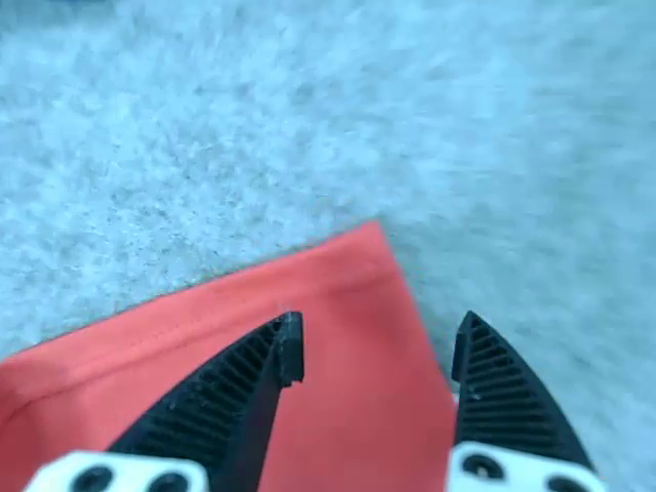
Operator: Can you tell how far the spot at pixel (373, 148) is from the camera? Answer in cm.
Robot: 13.7
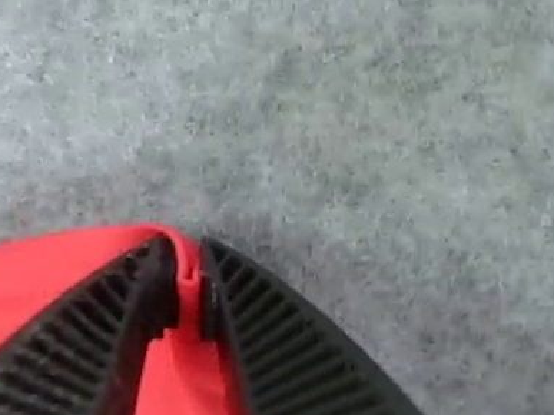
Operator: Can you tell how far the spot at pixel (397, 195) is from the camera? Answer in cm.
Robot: 14.7
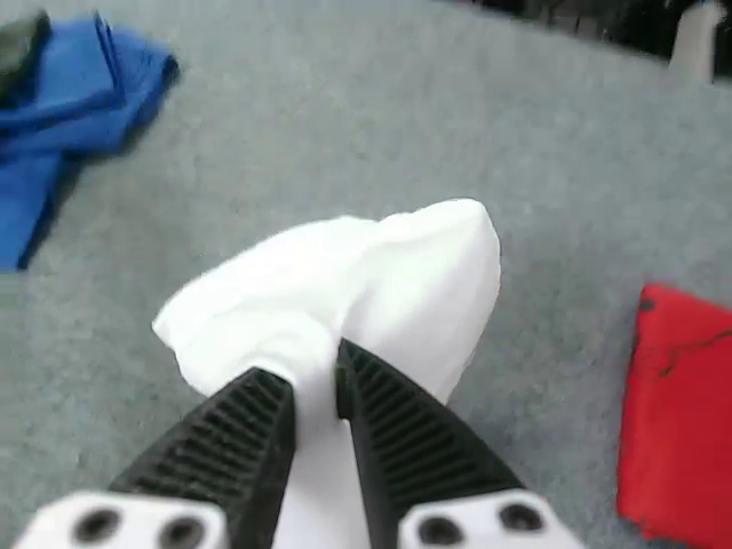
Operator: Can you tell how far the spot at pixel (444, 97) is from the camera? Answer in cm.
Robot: 39.1
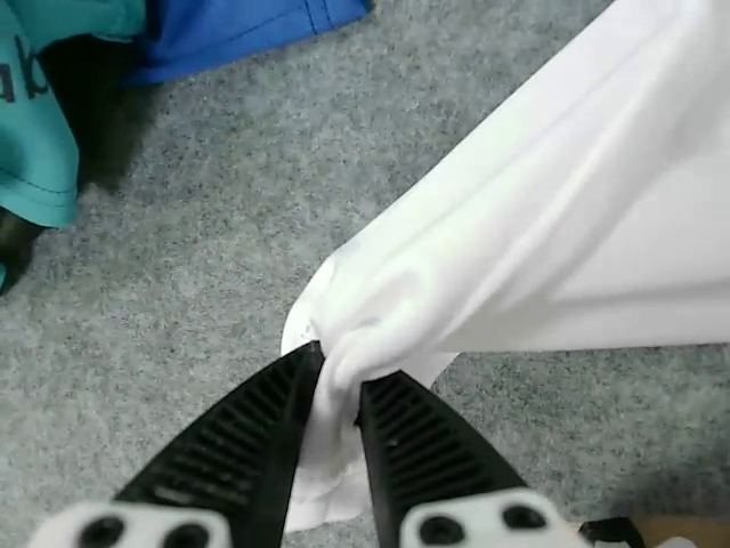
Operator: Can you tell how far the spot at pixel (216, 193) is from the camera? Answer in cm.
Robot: 19.7
